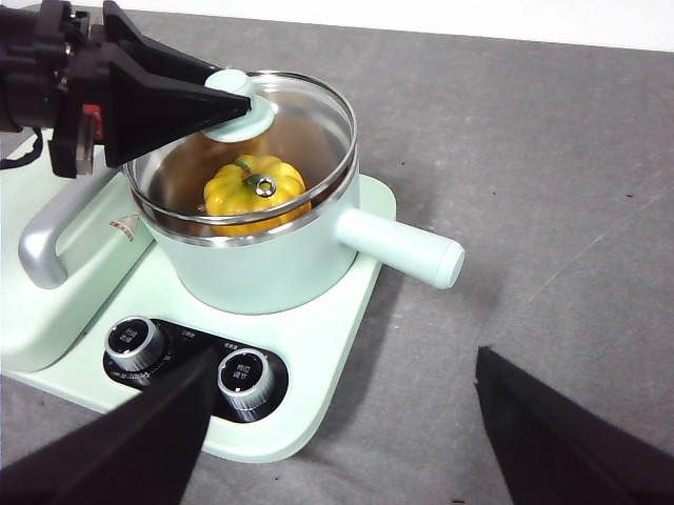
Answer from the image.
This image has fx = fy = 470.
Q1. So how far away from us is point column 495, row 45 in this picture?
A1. 666 millimetres

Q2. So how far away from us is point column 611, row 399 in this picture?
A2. 342 millimetres

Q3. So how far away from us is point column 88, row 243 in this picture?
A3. 352 millimetres

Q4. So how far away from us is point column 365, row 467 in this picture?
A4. 326 millimetres

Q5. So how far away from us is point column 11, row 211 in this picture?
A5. 386 millimetres

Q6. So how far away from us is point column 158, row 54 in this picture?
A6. 291 millimetres

